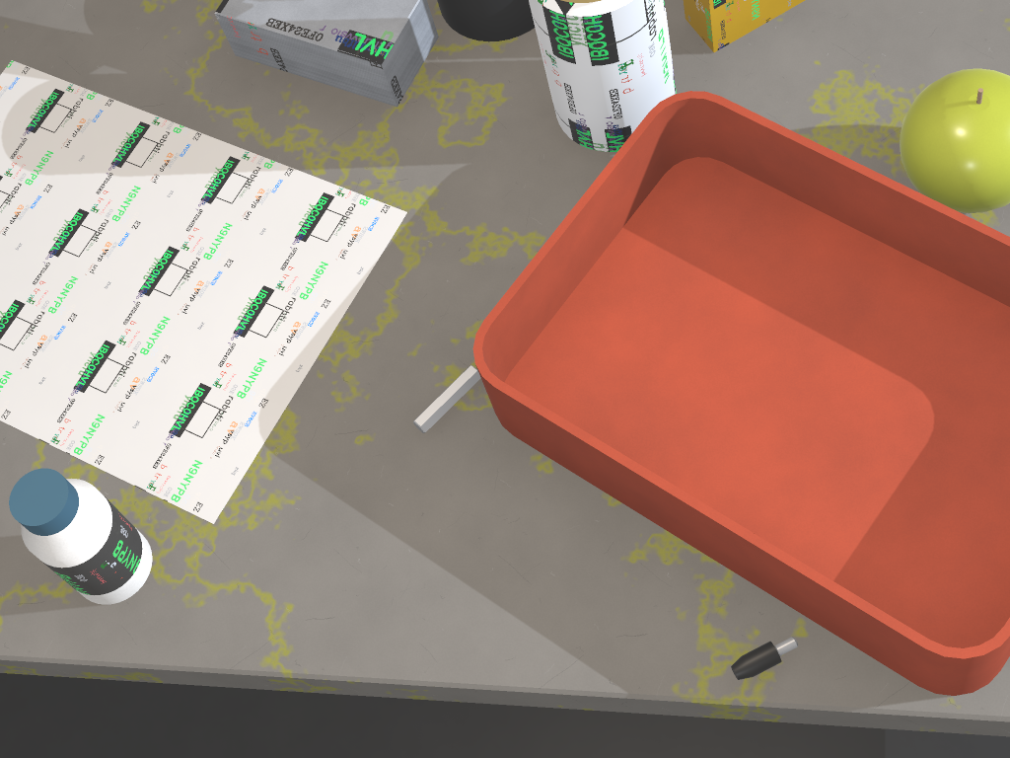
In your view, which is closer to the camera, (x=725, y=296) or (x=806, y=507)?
(x=806, y=507)

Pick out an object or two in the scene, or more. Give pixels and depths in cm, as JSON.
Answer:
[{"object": "bottle", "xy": [80, 536], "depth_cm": 80.5}]

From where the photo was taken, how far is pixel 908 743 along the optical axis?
1.619m

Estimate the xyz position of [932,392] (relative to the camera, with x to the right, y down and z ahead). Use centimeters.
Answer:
(21.7, 0.7, 83.8)

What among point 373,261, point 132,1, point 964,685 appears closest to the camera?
point 964,685

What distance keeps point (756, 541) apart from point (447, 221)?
28.4cm

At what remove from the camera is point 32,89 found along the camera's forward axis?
103.4 cm

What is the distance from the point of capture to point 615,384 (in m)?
0.871

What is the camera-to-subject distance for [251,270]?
94.5cm

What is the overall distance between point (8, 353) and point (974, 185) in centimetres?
54.1

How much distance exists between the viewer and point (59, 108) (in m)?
1.024

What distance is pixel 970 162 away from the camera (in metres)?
0.831

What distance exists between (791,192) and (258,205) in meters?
0.307

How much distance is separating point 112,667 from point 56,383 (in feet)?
0.572

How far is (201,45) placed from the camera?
102.7 centimetres

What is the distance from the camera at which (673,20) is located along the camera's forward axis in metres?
0.975

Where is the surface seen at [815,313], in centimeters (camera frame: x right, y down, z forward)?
(16.3, -3.5, 87.0)

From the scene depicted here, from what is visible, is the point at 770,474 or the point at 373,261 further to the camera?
the point at 373,261
